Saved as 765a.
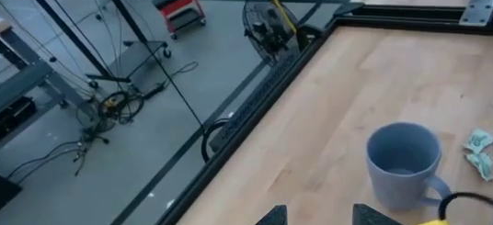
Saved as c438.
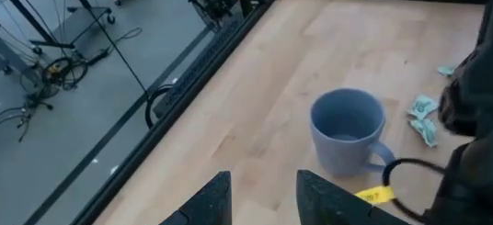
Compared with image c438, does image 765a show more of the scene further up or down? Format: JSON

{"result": "up"}

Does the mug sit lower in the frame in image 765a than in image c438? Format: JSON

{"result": "yes"}

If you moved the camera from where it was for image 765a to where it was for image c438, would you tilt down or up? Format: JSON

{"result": "down"}

